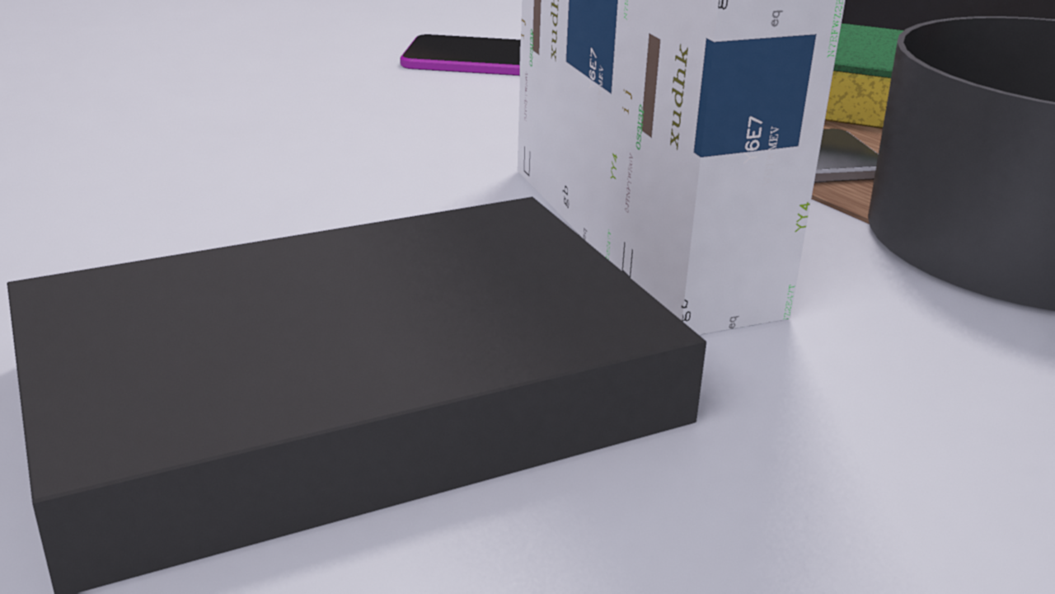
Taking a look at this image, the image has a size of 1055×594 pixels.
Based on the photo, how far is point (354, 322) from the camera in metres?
0.39

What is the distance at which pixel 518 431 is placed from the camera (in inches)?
14.36

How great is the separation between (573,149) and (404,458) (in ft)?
0.79

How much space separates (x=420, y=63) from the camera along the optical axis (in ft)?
2.61

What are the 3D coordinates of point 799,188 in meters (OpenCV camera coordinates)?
(0.114, -0.045, 0.444)

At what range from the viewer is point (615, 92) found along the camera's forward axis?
484 mm

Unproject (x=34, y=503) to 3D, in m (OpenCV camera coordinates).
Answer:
(-0.138, 0.058, 0.296)

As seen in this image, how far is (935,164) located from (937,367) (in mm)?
107

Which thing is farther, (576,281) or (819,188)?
(819,188)

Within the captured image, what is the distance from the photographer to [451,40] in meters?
0.84

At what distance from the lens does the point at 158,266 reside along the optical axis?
1.389 feet

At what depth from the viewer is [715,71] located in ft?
1.32

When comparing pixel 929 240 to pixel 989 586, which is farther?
pixel 929 240

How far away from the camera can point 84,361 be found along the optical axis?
0.36m

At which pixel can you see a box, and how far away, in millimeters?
[325, 380], 354 millimeters

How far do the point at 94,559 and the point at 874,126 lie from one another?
563mm

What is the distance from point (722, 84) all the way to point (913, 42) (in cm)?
20.7

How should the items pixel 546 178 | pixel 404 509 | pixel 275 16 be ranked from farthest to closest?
pixel 275 16
pixel 546 178
pixel 404 509
